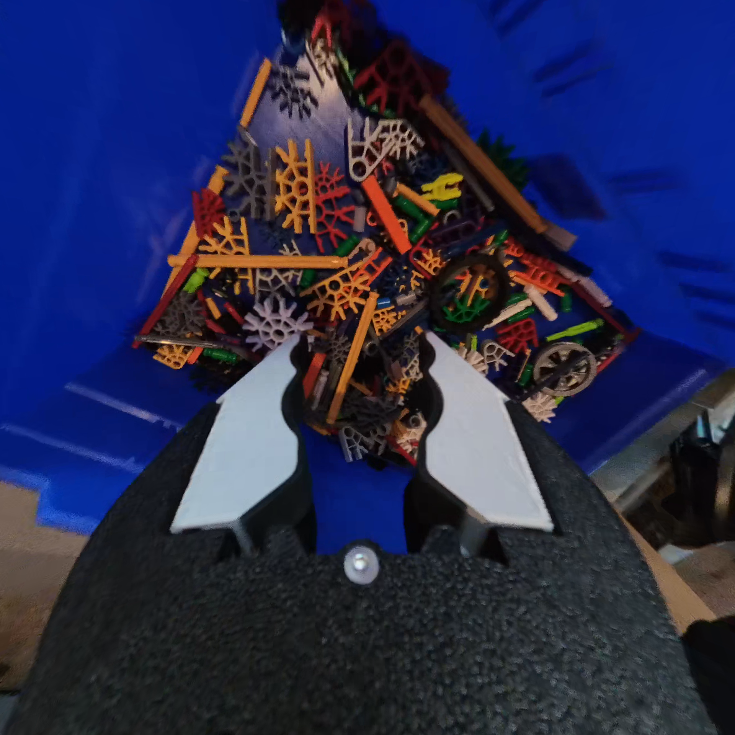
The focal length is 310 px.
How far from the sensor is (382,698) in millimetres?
38

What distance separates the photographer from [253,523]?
0.06m

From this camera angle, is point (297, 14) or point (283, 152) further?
point (283, 152)

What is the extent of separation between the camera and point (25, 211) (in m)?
0.07

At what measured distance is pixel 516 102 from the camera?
0.12 metres

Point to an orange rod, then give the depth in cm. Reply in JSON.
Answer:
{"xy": [352, 352], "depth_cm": 18.1}

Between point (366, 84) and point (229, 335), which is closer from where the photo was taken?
point (366, 84)

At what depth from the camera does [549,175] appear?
5.42 inches

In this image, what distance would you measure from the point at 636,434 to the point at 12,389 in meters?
0.30

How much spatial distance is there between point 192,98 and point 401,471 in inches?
9.13

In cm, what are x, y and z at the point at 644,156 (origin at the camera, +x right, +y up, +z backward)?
(9.2, 7.0, -10.2)

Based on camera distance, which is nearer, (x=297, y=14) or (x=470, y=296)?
(x=297, y=14)

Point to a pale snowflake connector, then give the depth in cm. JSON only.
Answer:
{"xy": [277, 323], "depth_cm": 16.6}

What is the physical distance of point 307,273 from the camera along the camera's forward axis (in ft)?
0.53

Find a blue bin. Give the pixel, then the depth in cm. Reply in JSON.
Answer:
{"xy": [99, 199], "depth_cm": 8.9}

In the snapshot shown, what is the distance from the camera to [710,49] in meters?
0.07

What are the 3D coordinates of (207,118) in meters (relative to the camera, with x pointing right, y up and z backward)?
(-0.059, 0.091, -0.113)

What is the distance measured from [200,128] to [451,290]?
133mm

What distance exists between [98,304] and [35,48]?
3.29 inches

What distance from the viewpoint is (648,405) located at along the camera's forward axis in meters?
0.19
